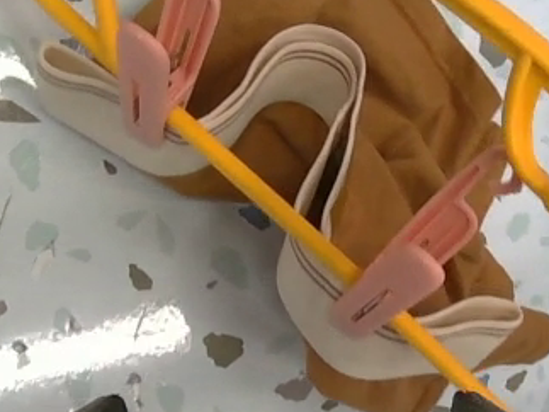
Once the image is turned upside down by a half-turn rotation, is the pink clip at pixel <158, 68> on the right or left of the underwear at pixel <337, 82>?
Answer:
right
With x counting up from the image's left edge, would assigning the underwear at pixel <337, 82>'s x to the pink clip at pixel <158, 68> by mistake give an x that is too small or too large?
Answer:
too large
